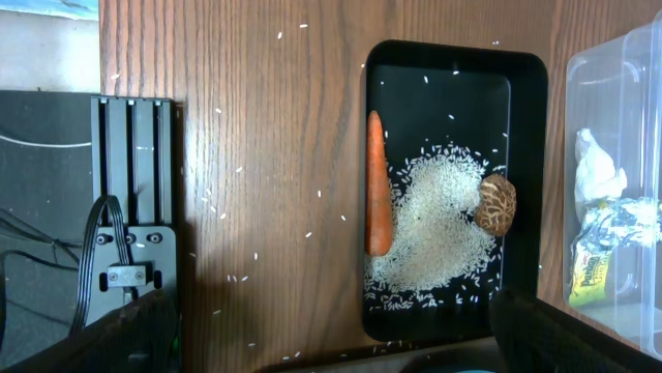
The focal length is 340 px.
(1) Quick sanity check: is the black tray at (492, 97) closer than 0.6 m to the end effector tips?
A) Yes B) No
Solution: A) Yes
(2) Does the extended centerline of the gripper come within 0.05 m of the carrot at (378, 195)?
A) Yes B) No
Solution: B) No
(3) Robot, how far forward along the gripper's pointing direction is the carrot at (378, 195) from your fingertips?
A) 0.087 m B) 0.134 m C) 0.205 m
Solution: C) 0.205 m
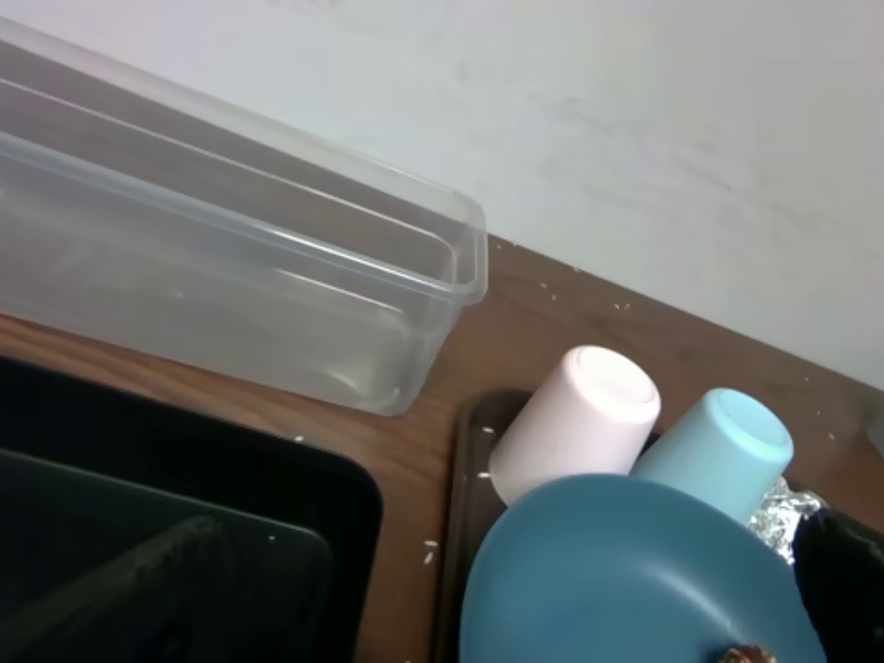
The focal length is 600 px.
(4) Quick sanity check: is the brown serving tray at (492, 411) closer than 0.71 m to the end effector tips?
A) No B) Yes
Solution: B) Yes
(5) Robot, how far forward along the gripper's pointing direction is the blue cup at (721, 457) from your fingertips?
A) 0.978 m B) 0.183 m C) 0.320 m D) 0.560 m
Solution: B) 0.183 m
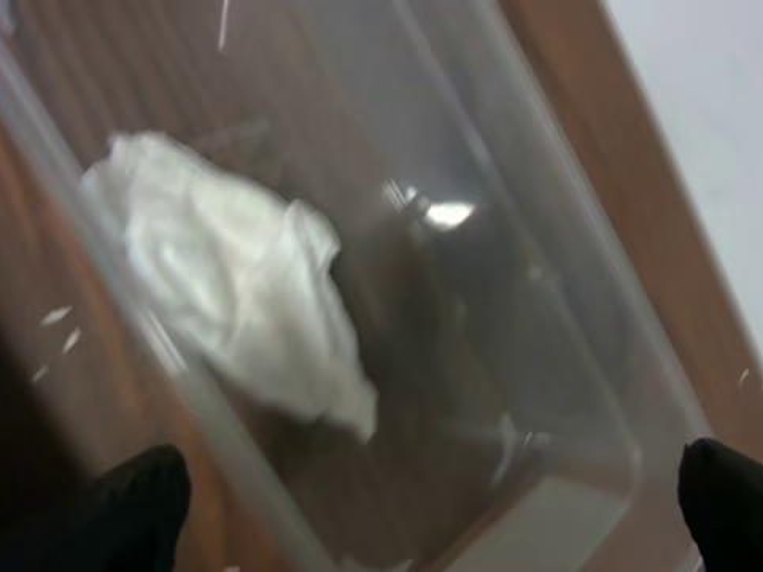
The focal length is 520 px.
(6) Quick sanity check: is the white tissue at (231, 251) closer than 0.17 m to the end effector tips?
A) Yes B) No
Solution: A) Yes
